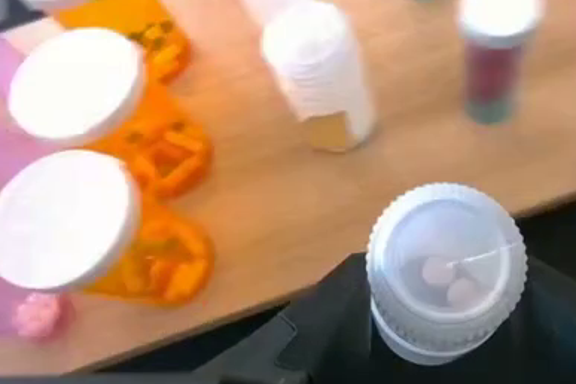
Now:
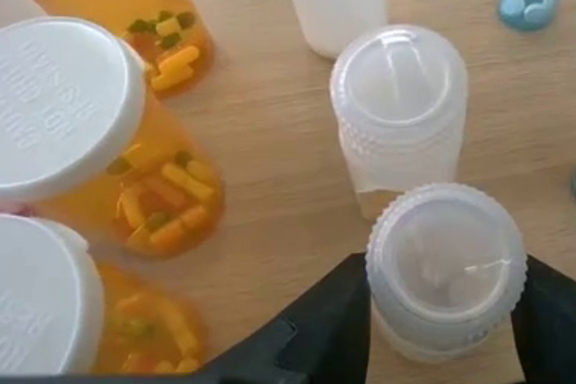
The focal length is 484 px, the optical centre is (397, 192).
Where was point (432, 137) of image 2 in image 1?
[336, 71]
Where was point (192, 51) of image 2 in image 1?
[174, 48]
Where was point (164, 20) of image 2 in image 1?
[150, 27]
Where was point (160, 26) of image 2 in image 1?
[148, 32]
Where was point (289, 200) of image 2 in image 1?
[260, 145]
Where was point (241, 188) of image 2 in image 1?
[224, 142]
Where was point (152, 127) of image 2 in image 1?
[154, 97]
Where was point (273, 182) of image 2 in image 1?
[246, 135]
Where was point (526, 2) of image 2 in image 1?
out of view
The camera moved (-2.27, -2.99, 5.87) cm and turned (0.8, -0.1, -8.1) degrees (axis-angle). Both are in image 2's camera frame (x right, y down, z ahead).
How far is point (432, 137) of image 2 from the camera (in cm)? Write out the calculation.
In image 1: (336, 71)
Lens distortion: small
Without the rotation = (336, 71) rotated by (-0.8, 0.1, 8.1) degrees = (354, 71)
Disparity in x = 354 − 432 = -78 px
Pixels from centre = 354 − 397 = -43 px
Depth = (focal length × move right − pixels from centre × move ahead) / disparity = (484 × (-2.27) − (-43) × 5.87) / (-78) = (-1098.68 − (-252.41)) / (-78) = -846.27 / (-78) = 10.8 cm
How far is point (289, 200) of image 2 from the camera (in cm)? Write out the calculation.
In image 1: (260, 145)
Lens distortion: small
Without the rotation = (260, 145) rotated by (-0.8, 0.1, 8.1) degrees = (269, 133)
Disparity in y = 133 − 200 = -67 px
Pixels from centre = 133 − 192 = -59 px
Depth = (focal length × move down − pixels from centre × move ahead) / disparity = (484 × (-2.99) − (-59) × 5.87) / (-67) = (-1447.16 − (-346.33)) / (-67) = -1100.83 / (-67) = 16.4 cm
